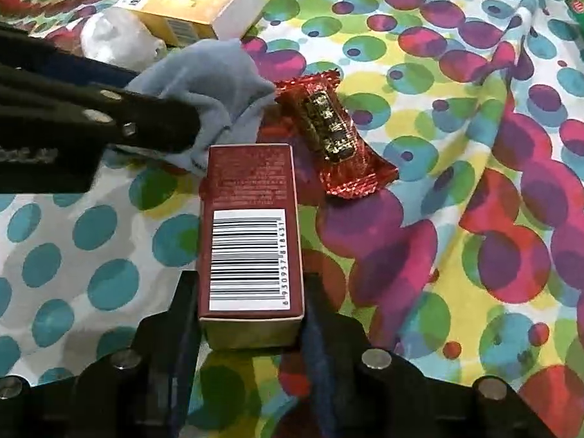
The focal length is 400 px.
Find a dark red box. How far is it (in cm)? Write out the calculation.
Pixel: (253, 234)
Edge pixels: (199, 248), (300, 242)
Size in the image = √((300 - 199)² + (248 - 242)²) = 101 px
Real size ≈ 2.8 cm
Depth = focal length × real size / size in the image = 400 × 2.8 / 101 = 11.1 cm
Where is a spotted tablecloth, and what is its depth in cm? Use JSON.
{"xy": [538, 196], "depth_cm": 13.2}
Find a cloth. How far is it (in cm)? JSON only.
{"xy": [211, 86], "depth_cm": 14.8}
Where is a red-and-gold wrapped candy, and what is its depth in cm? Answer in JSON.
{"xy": [329, 138], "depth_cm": 15.0}
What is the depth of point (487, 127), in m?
0.132
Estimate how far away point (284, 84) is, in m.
0.176
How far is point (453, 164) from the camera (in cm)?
13.3
